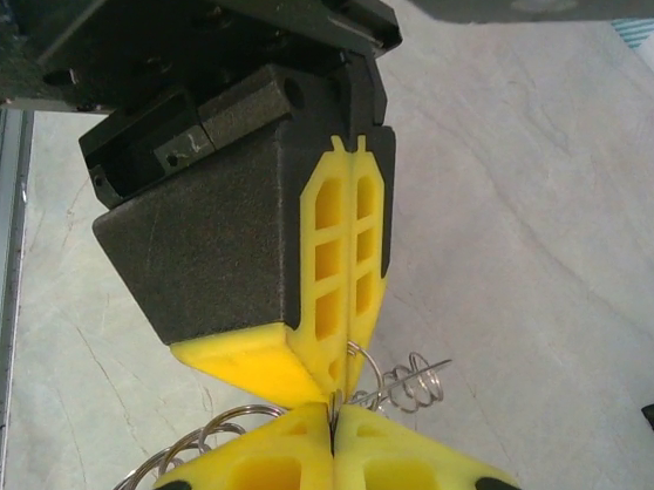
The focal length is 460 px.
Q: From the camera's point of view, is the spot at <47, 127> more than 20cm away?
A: yes
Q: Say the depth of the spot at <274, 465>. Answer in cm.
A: 7.0cm
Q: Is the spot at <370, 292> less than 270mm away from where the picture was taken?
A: yes
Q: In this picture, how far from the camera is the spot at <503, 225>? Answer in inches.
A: 14.9in
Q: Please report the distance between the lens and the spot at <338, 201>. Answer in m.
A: 0.097m
